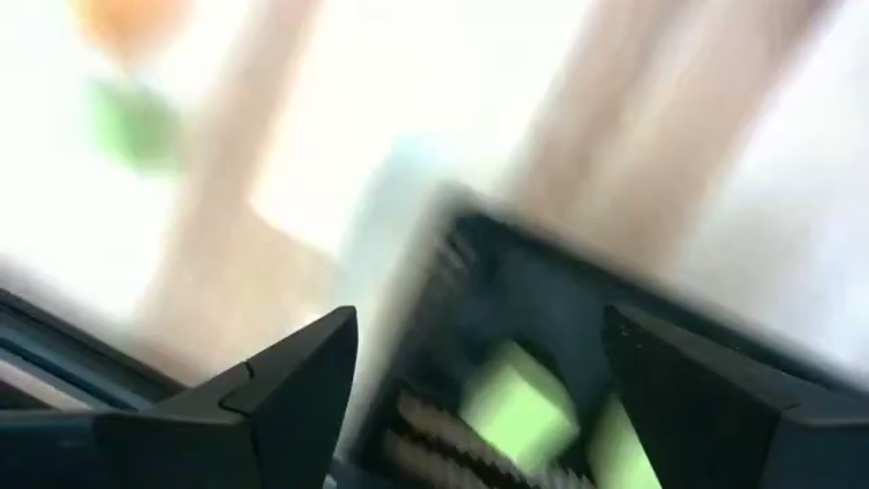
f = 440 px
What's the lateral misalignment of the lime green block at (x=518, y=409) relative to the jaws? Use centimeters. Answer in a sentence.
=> With respect to the gripper tips, the lateral displacement of the lime green block at (x=518, y=409) is 2.2cm right.
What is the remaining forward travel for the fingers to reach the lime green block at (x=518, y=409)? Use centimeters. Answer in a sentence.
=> In the gripper's forward direction, the gap from the tips to the lime green block at (x=518, y=409) measures 5.0cm.
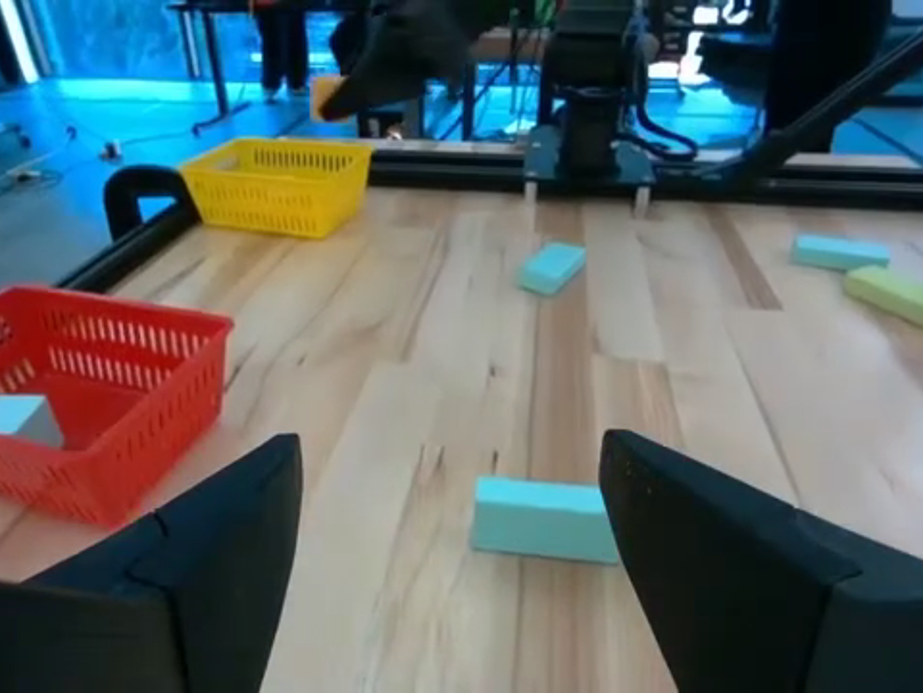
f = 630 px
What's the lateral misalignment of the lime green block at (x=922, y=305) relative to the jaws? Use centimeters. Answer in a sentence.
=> With respect to the gripper tips, the lateral displacement of the lime green block at (x=922, y=305) is 33.3cm right.
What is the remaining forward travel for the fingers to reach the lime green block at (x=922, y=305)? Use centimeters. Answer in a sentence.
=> In the gripper's forward direction, the gap from the tips to the lime green block at (x=922, y=305) measures 29.2cm.
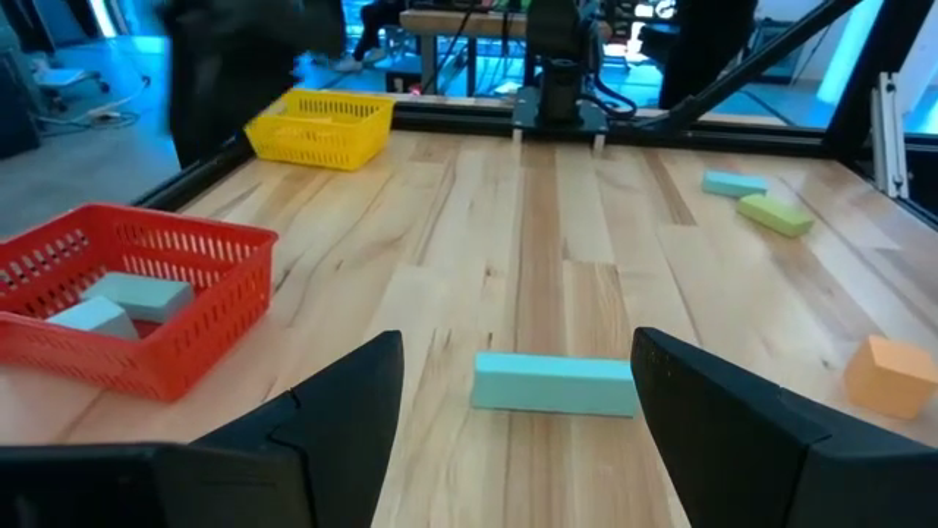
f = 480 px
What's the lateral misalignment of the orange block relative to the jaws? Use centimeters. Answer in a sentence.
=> With respect to the gripper tips, the lateral displacement of the orange block is 21.8cm right.
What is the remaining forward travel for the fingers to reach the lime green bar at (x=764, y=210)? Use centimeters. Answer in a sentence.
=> In the gripper's forward direction, the gap from the tips to the lime green bar at (x=764, y=210) measures 35.0cm.
